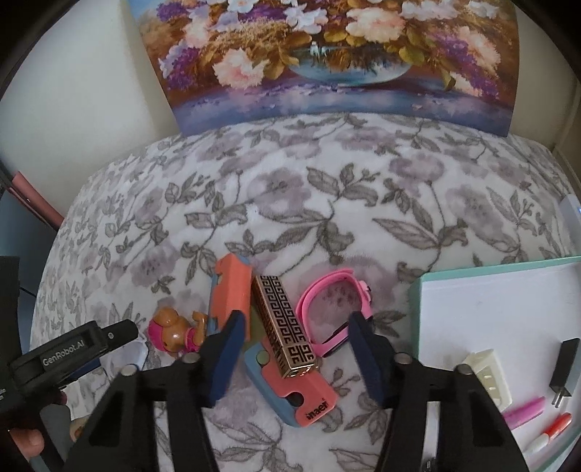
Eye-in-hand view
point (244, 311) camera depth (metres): 0.150
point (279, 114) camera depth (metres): 0.299
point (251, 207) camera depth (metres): 0.225
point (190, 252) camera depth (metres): 0.219
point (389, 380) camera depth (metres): 0.064
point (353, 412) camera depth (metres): 0.129
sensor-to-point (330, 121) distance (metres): 0.272
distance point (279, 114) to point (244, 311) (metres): 0.300
